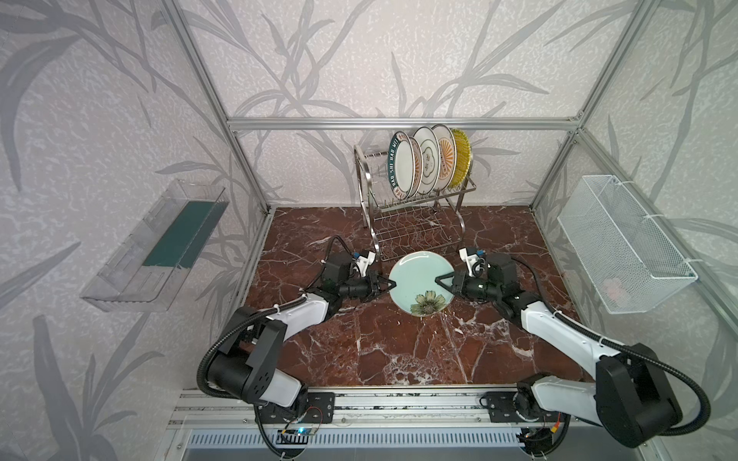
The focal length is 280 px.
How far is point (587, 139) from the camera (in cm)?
93.5
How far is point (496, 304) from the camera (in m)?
0.666
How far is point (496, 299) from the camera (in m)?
0.672
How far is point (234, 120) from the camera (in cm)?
96.0
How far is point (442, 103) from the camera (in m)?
0.941
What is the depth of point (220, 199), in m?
0.766
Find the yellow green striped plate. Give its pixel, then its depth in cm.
(462, 147), 85.0 cm
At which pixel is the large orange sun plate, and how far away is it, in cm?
(445, 141), 84.5 cm
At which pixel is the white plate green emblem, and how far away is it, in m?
(428, 140), 0.842 m
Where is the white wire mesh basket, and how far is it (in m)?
(615, 261), 0.815 m
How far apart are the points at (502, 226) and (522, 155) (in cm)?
29.2
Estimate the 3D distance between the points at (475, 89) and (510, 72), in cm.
11.0
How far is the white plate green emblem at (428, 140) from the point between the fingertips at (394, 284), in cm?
44.3
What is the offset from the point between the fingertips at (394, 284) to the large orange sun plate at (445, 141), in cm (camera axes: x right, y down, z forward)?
15.2, -42.9, 0.1
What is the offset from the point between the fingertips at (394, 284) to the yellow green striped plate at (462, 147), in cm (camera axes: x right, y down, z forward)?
20.2, -41.2, 0.6
